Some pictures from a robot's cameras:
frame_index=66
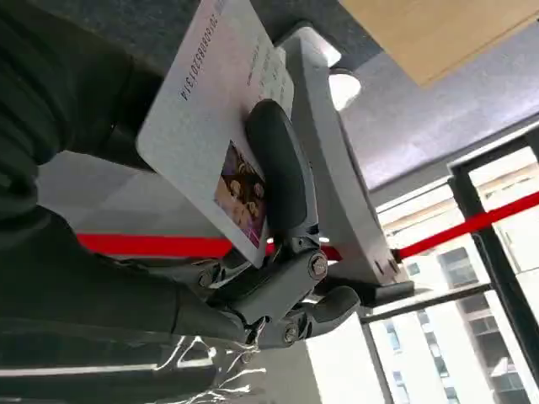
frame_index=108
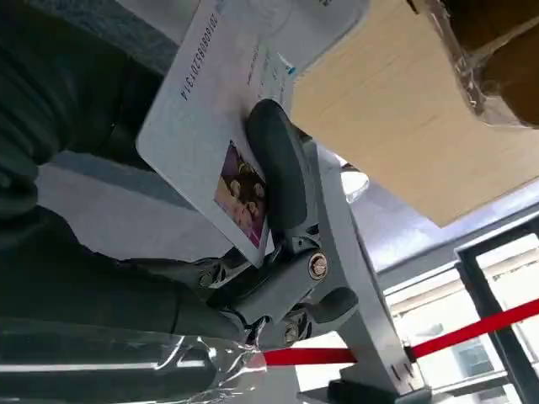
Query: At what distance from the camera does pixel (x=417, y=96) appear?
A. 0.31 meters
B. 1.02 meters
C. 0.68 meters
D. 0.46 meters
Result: A. 0.31 meters
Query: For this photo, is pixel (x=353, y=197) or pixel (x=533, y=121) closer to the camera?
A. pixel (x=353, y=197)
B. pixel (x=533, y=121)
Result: B. pixel (x=533, y=121)
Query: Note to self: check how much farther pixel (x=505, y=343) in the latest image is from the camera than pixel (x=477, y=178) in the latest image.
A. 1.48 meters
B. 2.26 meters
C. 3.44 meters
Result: B. 2.26 meters
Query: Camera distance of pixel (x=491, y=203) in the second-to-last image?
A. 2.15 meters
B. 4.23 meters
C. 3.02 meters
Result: C. 3.02 meters
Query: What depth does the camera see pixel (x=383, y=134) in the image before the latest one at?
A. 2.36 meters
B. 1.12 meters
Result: A. 2.36 meters
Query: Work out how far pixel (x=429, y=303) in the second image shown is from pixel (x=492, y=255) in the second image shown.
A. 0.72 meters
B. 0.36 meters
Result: A. 0.72 meters
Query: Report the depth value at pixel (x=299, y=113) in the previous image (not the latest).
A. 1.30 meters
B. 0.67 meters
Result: A. 1.30 meters
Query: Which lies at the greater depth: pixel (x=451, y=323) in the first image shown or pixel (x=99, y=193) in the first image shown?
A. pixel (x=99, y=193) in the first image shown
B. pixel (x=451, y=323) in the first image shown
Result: B. pixel (x=451, y=323) in the first image shown
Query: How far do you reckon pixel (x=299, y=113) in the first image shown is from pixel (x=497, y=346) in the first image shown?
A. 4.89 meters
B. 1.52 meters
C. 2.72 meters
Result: C. 2.72 meters
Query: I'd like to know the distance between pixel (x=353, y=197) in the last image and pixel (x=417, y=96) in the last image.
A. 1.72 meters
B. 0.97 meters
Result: A. 1.72 meters
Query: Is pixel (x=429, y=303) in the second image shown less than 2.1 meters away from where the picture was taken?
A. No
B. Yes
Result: A. No
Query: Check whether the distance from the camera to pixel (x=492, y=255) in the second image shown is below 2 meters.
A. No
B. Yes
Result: A. No
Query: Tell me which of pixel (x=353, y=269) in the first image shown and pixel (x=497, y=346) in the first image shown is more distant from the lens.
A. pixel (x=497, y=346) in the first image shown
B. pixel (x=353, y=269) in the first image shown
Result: A. pixel (x=497, y=346) in the first image shown
